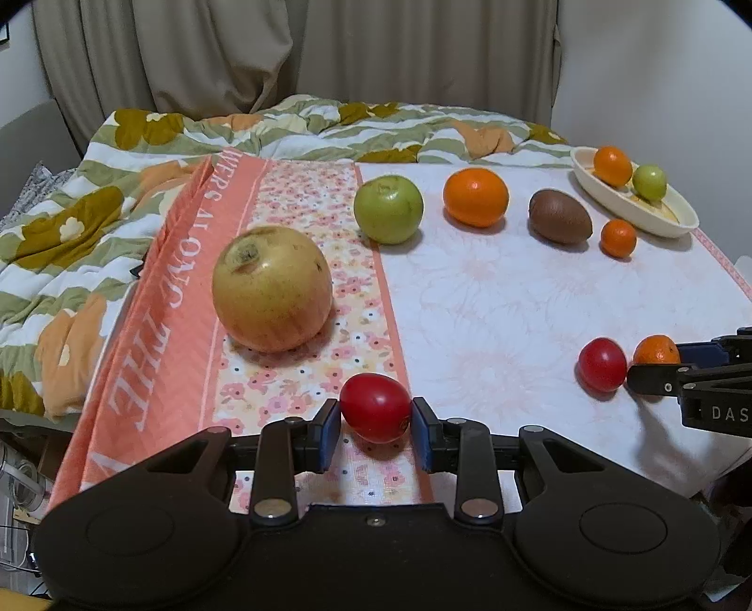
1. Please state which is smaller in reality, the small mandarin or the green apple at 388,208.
the small mandarin
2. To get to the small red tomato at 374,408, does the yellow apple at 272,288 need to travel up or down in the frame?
down
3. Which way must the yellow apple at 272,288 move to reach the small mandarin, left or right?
right
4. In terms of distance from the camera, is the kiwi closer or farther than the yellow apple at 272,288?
farther
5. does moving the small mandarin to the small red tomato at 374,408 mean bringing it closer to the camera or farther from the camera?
closer
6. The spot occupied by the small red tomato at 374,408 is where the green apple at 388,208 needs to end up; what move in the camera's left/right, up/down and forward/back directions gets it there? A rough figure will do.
left: 0.01 metres, down: 0.12 metres, back: 0.10 metres
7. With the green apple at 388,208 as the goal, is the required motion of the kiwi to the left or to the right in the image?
left
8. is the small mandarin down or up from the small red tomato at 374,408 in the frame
up
